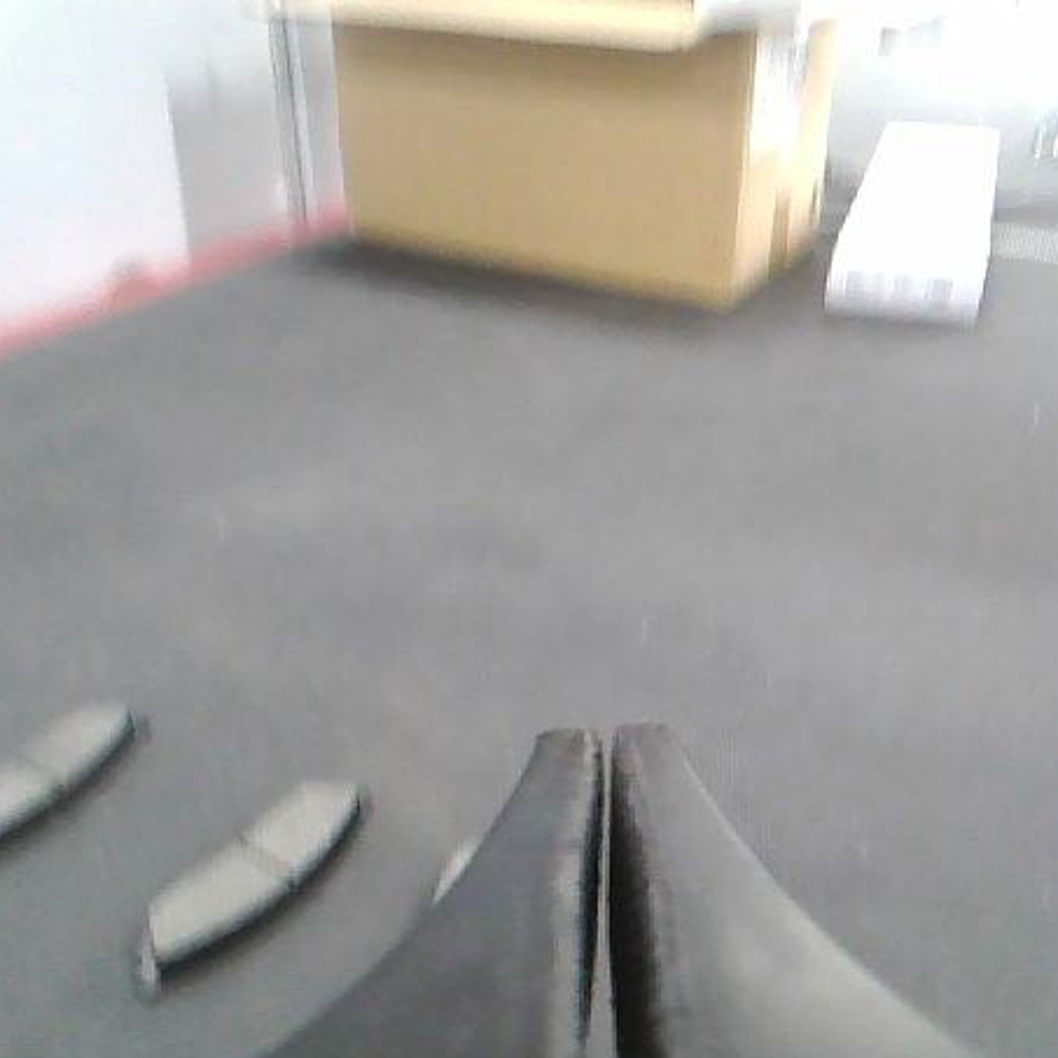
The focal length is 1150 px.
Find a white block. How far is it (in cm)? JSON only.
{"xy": [914, 239], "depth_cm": 112.5}
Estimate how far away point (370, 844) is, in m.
0.491
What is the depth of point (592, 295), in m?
1.118
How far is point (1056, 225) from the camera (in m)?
1.364
